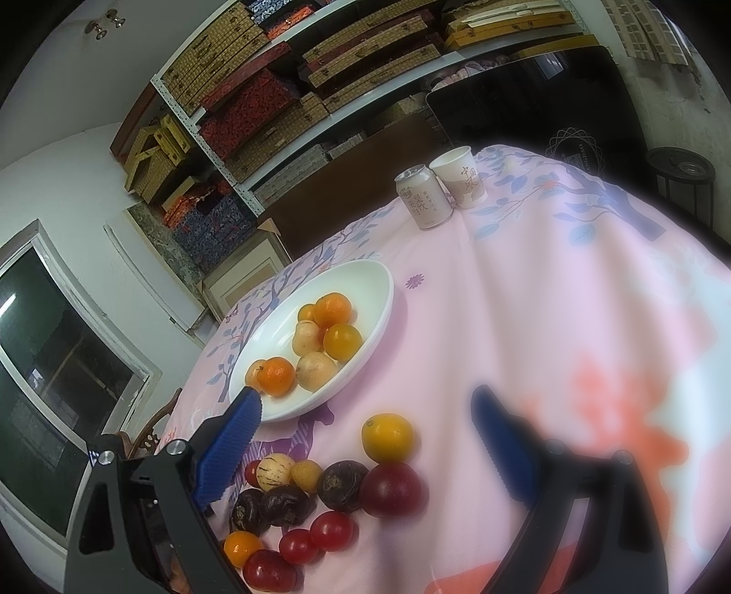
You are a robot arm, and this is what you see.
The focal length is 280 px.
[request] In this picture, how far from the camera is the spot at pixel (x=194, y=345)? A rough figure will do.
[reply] about 138 cm
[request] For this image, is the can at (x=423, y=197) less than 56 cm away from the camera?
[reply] yes
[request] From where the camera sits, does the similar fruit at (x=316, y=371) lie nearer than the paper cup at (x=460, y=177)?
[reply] yes
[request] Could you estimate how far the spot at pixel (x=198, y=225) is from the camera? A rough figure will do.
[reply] about 136 cm
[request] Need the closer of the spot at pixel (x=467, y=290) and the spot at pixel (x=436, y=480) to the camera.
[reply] the spot at pixel (x=436, y=480)
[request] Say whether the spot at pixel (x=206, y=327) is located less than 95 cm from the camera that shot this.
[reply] no
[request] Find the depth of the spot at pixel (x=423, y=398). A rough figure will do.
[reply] about 21 cm
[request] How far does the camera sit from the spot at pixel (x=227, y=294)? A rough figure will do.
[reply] about 143 cm
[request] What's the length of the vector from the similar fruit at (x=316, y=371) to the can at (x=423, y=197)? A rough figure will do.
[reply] about 29 cm
